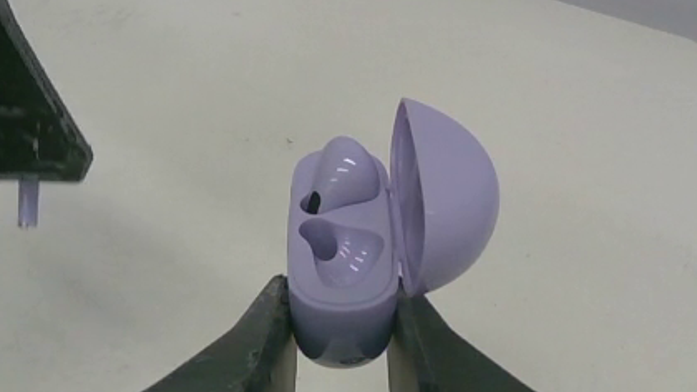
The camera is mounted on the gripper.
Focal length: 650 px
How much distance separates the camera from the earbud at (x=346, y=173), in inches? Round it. 5 inches
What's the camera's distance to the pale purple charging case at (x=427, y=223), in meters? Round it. 0.11 meters
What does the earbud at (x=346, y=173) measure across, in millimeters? 13 millimeters
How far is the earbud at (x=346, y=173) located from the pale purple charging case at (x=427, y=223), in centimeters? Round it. 3 centimeters
